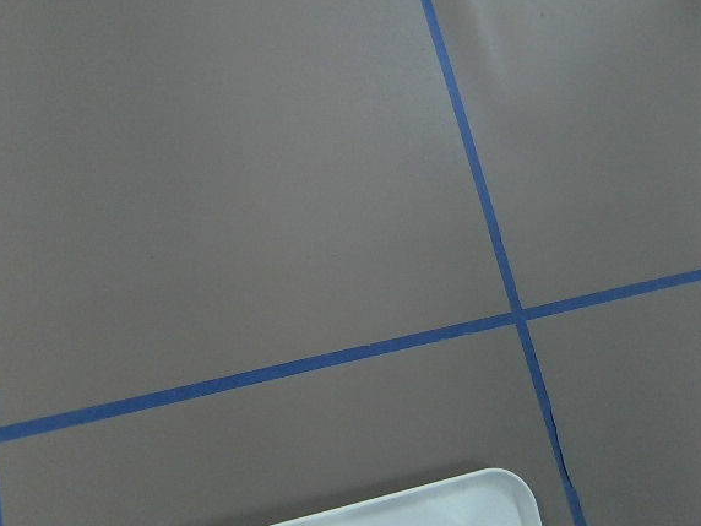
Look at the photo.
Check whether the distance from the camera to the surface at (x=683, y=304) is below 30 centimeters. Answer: No.
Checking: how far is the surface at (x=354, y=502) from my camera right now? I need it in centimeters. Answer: Approximately 41.5 centimeters.
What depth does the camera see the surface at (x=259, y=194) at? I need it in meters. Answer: Approximately 0.459 meters.
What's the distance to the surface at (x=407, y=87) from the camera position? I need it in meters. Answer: Approximately 0.511 meters.
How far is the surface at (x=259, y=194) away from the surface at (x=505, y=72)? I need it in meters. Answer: Approximately 0.264 meters.
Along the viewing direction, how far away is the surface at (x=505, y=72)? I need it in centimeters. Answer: Approximately 53.6 centimeters.
